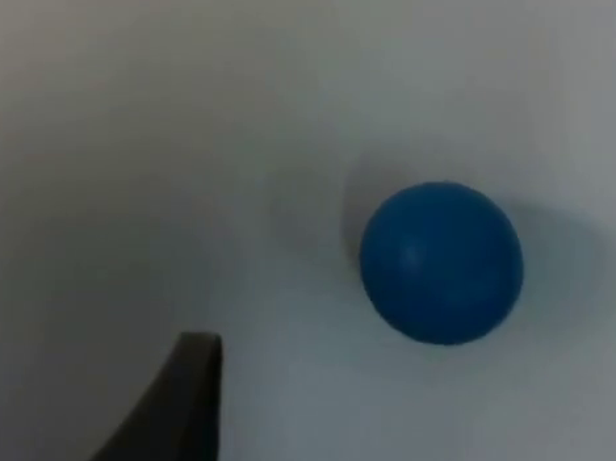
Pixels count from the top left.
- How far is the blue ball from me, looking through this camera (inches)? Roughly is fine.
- The blue ball sits about 8 in away.
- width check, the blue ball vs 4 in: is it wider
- no
